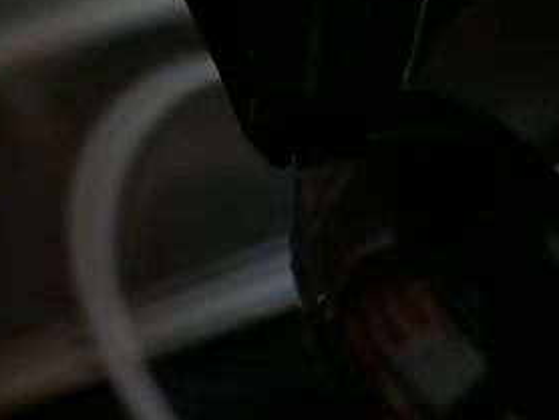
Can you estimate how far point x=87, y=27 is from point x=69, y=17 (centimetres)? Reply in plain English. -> Going straight from point x=69, y=17 to point x=87, y=27 covers 1.2 centimetres.
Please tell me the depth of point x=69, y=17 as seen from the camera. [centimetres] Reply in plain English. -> Point x=69, y=17 is at a depth of 45.6 centimetres.
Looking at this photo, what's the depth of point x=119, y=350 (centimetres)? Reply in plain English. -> From the viewpoint of this photo, point x=119, y=350 is 40.0 centimetres away.
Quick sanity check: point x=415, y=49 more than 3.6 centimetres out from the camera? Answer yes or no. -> yes
